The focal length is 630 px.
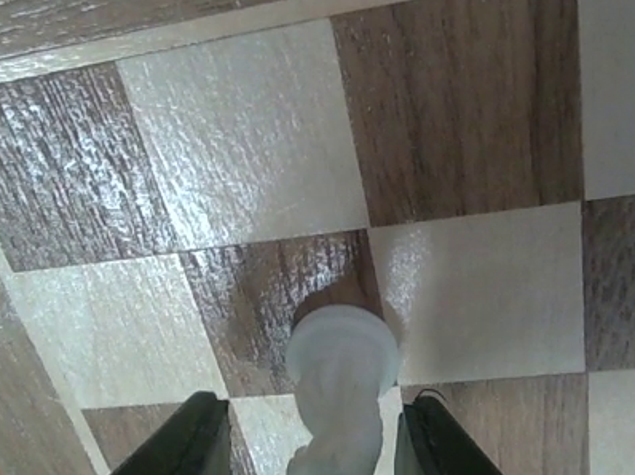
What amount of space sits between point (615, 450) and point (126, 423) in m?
0.09

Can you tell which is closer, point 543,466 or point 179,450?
point 179,450

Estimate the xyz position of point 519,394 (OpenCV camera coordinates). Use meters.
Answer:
(0.033, 0.026, 0.104)

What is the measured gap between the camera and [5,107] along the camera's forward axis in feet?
0.29

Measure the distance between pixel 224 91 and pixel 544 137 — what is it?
0.142 feet

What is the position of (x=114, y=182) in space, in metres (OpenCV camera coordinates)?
(-0.031, -0.008, 0.093)

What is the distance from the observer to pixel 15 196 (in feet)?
0.32

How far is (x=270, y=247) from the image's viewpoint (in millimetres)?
95

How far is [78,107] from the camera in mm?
88

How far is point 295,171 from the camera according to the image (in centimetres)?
8.9

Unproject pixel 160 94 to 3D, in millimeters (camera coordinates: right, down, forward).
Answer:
(-22, -20, 85)

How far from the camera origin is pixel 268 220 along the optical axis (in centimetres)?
9.3

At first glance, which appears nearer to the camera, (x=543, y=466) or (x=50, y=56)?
(x=50, y=56)

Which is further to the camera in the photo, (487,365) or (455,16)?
(487,365)

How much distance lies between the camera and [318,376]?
0.307 feet

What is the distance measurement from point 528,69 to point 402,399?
58mm

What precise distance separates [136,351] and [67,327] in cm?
1.3

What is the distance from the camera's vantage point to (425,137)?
0.08 m

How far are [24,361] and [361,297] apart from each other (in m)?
0.06

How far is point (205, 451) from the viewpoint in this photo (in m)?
0.07

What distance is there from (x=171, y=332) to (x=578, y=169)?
6.9cm
